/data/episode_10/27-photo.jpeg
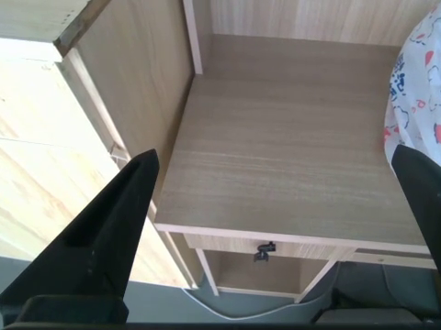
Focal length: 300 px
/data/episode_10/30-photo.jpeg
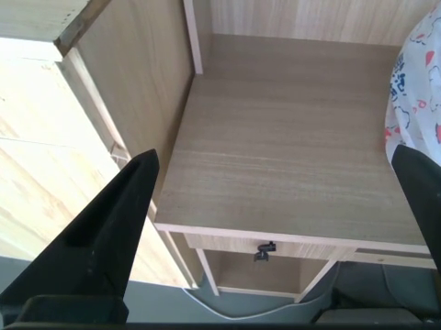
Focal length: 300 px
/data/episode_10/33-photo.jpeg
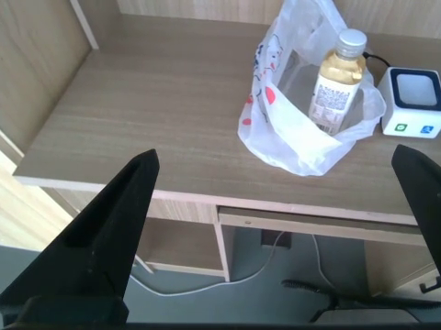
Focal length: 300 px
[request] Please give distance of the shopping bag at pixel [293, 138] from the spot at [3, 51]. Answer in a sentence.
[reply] The shopping bag at pixel [293, 138] and the spot at [3, 51] sit about 17.7 inches from each other.
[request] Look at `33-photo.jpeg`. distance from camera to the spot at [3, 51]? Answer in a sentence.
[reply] Relative to the camera, the spot at [3, 51] sits at a depth of 19.1 inches.
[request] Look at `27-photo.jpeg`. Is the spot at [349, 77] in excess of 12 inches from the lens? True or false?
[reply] true
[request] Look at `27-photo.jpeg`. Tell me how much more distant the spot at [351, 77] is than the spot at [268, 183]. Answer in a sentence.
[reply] Measured from the camera, the spot at [351, 77] sits behind the spot at [268, 183] by 5.3 inches.
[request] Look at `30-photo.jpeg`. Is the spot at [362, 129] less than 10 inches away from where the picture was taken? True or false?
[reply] false
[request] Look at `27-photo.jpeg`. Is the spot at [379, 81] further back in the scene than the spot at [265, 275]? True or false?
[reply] false
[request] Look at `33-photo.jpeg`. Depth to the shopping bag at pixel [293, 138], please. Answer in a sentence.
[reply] The shopping bag at pixel [293, 138] has a depth from the camera of 17.0 inches.
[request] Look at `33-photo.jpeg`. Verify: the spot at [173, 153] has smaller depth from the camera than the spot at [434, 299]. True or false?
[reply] true
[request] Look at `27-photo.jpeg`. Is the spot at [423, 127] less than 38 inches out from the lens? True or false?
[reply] true
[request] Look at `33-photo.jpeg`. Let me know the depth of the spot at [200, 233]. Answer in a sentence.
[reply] The camera is separated from the spot at [200, 233] by 41.0 inches.
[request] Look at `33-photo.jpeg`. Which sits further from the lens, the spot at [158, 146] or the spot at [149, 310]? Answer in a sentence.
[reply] Between the spot at [149, 310] and the spot at [158, 146], the more distant from the lens is the spot at [149, 310].
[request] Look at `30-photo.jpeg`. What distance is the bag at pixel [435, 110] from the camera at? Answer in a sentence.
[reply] Seen from the camera, the bag at pixel [435, 110] lies at a depth of 15.5 inches.
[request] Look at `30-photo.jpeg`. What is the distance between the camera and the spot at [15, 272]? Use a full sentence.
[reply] The camera's distance to the spot at [15, 272] comes out to 45.2 inches.
